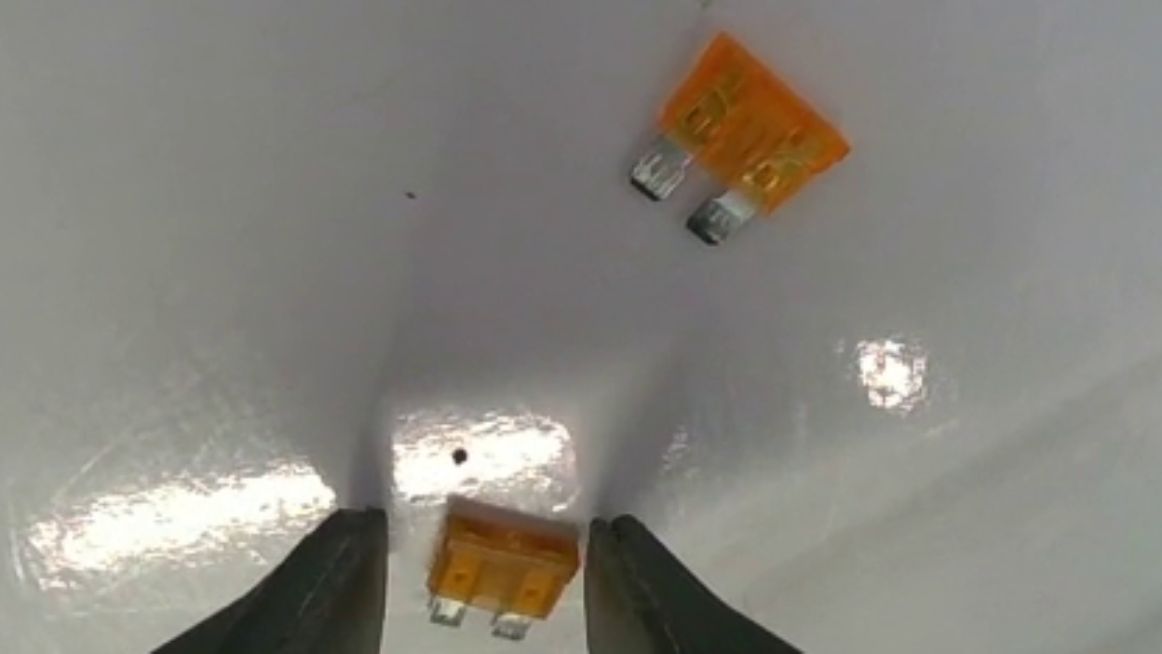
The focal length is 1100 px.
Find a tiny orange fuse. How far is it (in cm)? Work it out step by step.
Position in the image: (506, 563)
Endpoints: (433, 557), (566, 588)
Size in pixels = sqrt((566 - 433)**2 + (588 - 557)**2) = 137 px
Physical size ~ 1.9 cm
Depth = focal length * physical size / size in pixels = 1100 * 1.9 / 137 = 15.3 cm
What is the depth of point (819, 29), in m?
0.117
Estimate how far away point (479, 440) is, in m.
0.143
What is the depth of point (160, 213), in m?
0.126
